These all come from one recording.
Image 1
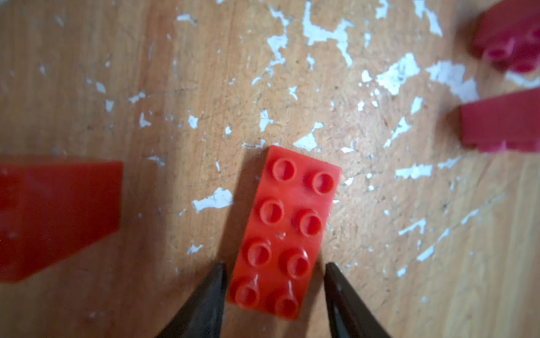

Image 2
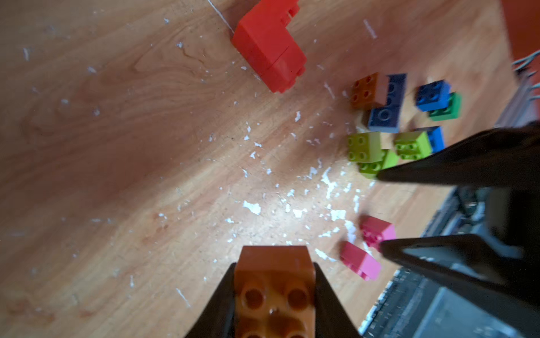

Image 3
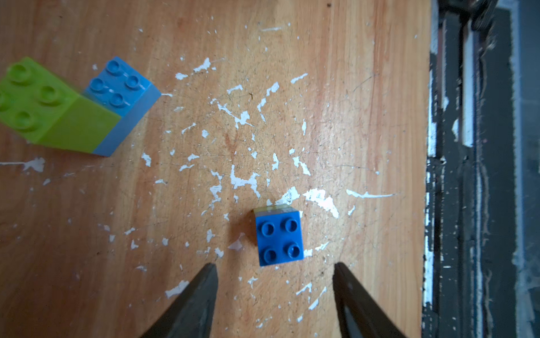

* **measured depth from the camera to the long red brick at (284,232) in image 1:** 84mm.
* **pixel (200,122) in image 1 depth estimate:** 92mm.
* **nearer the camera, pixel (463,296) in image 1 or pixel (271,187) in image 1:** Pixel (271,187) in image 1.
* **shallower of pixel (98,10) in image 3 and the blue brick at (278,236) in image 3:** The blue brick at (278,236) in image 3.
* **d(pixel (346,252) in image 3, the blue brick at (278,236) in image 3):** 87mm.
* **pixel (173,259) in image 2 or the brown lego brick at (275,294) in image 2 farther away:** Pixel (173,259) in image 2.
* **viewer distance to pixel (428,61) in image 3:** 207mm.
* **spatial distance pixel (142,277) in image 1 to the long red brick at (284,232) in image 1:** 74mm.
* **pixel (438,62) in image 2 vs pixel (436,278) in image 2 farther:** Pixel (438,62) in image 2.
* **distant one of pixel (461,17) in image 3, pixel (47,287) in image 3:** Pixel (461,17) in image 3.
